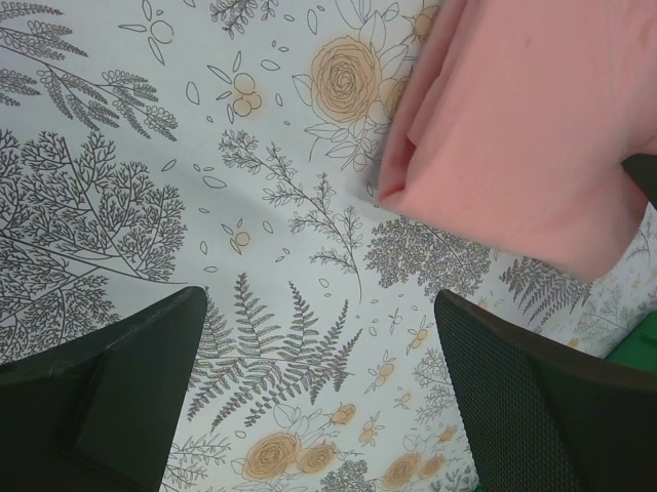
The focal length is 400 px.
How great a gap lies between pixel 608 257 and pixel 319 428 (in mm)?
258

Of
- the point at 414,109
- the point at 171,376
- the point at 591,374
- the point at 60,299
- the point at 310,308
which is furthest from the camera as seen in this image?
the point at 310,308

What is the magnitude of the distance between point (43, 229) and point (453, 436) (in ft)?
1.207

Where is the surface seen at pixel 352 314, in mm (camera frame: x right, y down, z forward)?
(20, 41, 255)

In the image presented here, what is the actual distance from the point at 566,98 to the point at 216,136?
205 millimetres

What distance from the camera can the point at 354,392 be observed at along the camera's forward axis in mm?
284

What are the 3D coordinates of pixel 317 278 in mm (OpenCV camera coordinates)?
(-2, 16, 232)

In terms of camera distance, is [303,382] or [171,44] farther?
[303,382]

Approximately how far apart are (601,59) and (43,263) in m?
0.315

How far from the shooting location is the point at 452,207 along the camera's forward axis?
22.1cm

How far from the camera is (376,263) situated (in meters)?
0.249

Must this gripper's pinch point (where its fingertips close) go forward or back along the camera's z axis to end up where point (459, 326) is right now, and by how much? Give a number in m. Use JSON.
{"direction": "back", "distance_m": 0.027}

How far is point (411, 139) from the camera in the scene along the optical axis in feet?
0.683

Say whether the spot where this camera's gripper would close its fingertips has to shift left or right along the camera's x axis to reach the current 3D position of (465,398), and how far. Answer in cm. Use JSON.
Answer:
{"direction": "right", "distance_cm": 4.4}

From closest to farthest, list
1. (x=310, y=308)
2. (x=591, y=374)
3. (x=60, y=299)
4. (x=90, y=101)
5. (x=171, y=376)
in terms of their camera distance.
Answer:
(x=591, y=374), (x=171, y=376), (x=90, y=101), (x=60, y=299), (x=310, y=308)

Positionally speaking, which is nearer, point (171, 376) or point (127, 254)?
point (171, 376)

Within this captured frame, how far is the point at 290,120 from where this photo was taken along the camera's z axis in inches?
7.47

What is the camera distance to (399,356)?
293mm

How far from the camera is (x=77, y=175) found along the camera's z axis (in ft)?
0.517

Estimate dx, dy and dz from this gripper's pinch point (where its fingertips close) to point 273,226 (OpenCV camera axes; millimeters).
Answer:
(-23, -30, 57)

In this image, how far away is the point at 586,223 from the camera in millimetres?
291

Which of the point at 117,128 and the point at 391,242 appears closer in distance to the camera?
the point at 117,128

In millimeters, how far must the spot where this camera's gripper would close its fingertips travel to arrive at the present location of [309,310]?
90

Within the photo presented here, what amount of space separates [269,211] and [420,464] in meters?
0.294

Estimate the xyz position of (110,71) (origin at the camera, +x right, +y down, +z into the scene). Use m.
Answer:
(-0.079, -0.067, 0.150)

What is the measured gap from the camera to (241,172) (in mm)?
188

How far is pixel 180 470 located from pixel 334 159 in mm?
201
